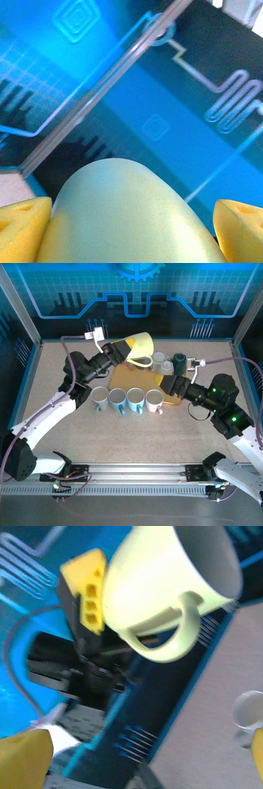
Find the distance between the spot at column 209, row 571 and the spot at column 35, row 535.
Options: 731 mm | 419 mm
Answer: 731 mm
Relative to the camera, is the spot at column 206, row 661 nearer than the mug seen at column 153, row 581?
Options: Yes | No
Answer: No
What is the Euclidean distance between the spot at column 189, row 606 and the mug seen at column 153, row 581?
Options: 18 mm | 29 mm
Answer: 29 mm
